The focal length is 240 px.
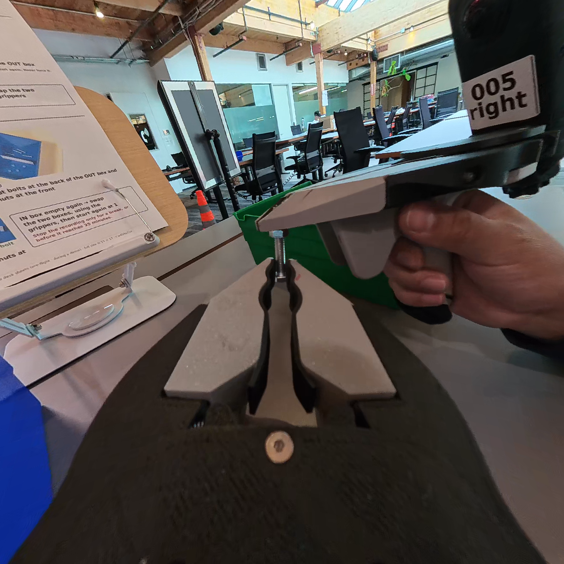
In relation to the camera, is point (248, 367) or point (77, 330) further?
point (77, 330)

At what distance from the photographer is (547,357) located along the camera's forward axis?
20.2cm

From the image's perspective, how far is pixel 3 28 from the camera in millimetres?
288

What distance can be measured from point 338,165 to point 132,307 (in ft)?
16.431

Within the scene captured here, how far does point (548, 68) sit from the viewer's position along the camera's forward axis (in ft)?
0.382

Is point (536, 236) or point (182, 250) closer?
point (536, 236)

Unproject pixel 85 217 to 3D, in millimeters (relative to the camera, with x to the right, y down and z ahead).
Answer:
(-236, -78, 285)

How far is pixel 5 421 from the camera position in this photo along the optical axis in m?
0.171

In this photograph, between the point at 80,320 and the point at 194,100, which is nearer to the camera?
the point at 80,320

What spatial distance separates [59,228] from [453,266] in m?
0.391

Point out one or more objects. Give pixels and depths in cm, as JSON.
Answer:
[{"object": "hex nut", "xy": [277, 234], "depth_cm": 13.1}, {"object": "green bin", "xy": [305, 253], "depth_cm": 33.1}]

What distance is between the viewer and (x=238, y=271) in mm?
442

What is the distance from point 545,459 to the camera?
0.148 m

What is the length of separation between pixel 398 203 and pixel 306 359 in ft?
0.292

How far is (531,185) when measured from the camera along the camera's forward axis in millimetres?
152

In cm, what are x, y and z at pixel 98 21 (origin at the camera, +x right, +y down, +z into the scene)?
(-355.3, -505.5, 458.3)

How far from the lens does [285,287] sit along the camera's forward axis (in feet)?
1.203

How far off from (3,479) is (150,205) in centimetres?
29.3
